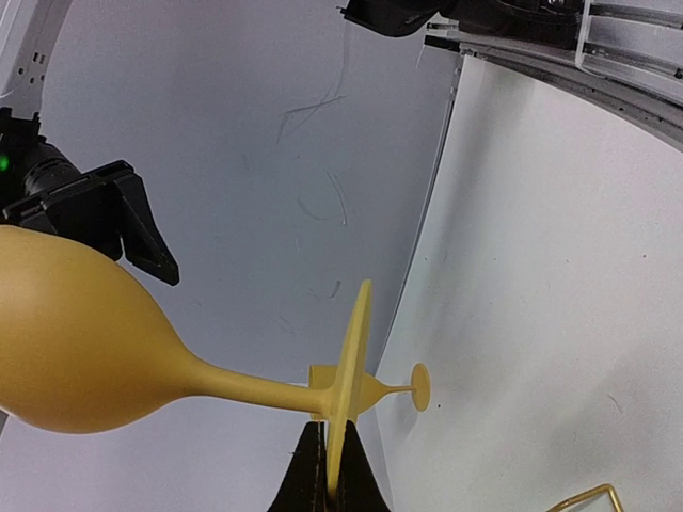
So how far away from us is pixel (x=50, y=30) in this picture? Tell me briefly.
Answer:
Approximately 21.6 cm.
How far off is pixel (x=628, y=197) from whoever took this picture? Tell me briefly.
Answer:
Maybe 17.6 cm.
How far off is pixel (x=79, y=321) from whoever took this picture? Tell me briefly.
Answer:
It's about 8.9 cm away.
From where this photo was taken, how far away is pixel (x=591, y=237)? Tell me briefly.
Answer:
Somewhere near 21.0 cm.
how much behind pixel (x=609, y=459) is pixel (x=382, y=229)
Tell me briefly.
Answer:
Pixel (x=382, y=229) sits 44.2 cm further back.
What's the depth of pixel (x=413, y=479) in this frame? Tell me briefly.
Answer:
The depth is 49.7 cm.
